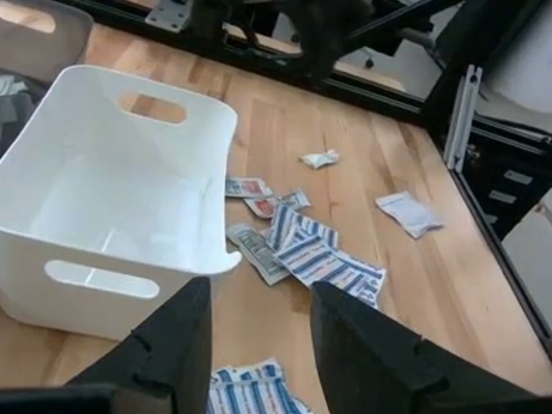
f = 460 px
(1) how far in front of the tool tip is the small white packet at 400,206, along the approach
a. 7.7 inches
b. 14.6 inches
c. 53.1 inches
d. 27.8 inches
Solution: b.
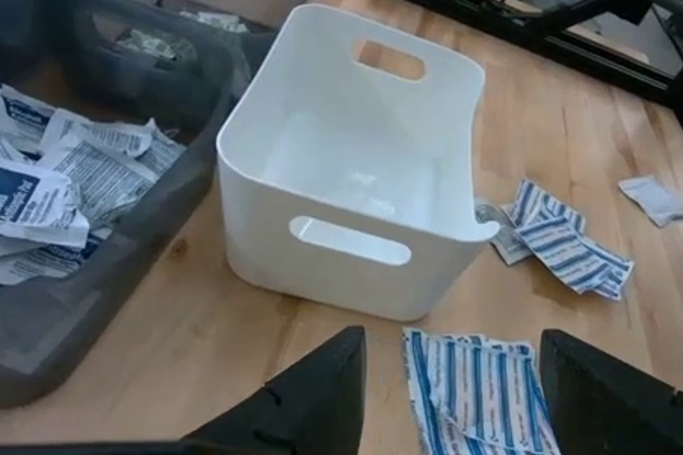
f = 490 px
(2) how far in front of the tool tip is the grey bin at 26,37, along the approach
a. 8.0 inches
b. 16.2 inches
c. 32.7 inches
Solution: a.
